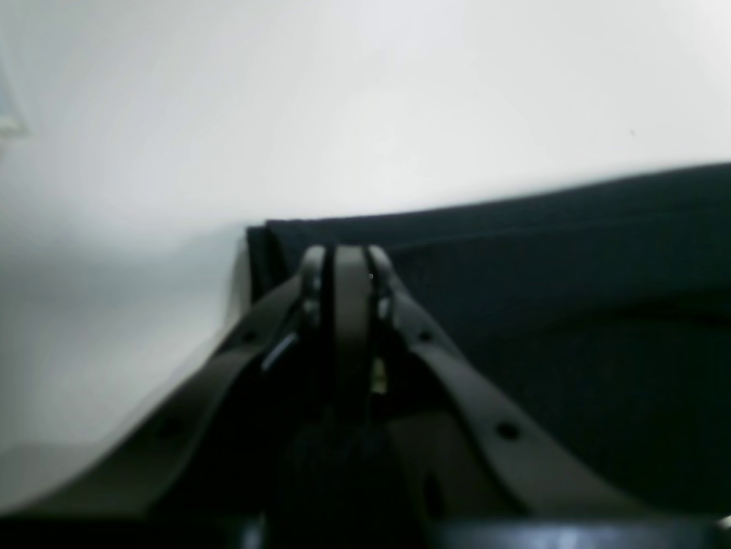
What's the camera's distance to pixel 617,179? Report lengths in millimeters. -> 238 mm.
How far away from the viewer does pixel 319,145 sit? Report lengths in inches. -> 8.2 in.
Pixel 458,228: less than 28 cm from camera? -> Yep.
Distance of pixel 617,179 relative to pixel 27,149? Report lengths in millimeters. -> 303 mm.
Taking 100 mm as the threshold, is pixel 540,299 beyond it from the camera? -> Yep.
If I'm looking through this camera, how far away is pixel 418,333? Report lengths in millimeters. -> 89 mm.
